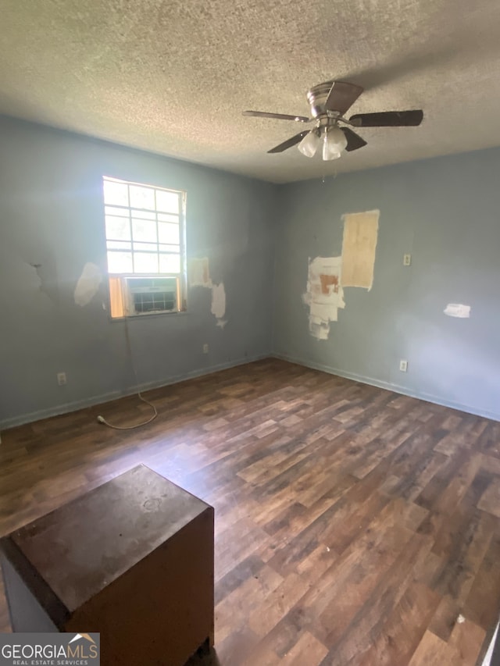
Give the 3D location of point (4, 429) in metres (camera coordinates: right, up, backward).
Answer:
(-2.03, -0.80, -2.72)

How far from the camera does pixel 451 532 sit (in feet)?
5.90

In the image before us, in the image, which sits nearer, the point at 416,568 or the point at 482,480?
the point at 416,568

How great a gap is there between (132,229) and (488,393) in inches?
151

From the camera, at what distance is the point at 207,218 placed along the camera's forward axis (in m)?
3.86

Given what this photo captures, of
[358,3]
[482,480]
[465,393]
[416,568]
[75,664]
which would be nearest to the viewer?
[75,664]

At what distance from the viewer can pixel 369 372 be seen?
13.1 feet

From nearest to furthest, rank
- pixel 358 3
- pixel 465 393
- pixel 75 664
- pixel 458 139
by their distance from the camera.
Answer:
pixel 75 664
pixel 358 3
pixel 458 139
pixel 465 393

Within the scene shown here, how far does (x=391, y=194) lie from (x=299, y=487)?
3.11 metres

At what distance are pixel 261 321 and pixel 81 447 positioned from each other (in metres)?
2.91

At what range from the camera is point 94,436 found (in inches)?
106

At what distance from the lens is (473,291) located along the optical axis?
10.3 ft

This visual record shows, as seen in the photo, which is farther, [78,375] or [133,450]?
[78,375]

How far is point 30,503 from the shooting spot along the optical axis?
1938mm

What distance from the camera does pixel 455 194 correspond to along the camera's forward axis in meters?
3.14

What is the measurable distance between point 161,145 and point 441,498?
11.6ft

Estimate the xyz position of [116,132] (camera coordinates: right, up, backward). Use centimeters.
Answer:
(-110, 165, -271)

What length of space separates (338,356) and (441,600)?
297cm

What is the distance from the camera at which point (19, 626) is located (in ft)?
3.20

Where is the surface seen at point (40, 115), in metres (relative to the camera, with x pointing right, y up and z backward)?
(-1.54, 1.59, -2.41)

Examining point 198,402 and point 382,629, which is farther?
point 198,402

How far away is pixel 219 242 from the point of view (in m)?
4.03

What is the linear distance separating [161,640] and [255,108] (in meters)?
2.75
